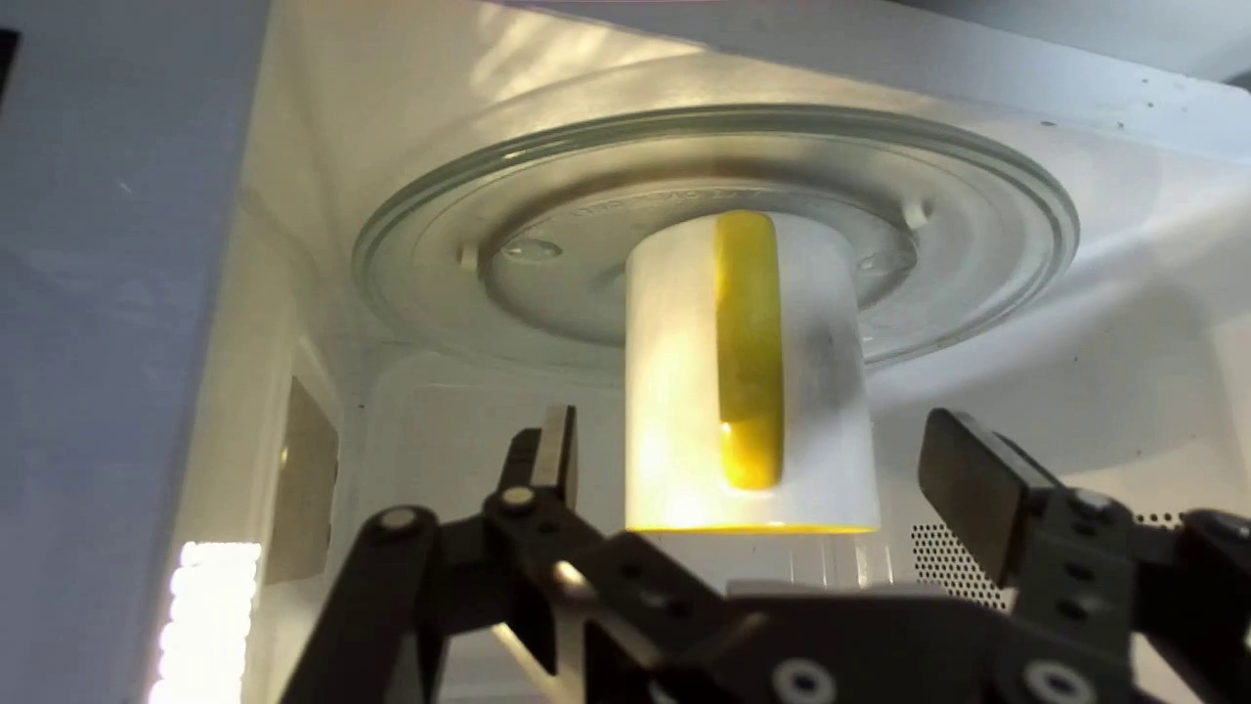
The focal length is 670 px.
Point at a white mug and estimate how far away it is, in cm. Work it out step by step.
Pixel: (669, 391)
Opposite edges: (752, 211), (752, 533)
Apparent size = 533 - 211 = 322 px
Actual size: about 10.0 cm
Distance = focal length * actual size / apparent size = 670 * 10.0 / 322 = 20.8 cm
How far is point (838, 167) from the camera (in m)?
0.194
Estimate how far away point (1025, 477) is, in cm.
12.3
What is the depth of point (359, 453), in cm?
35.2
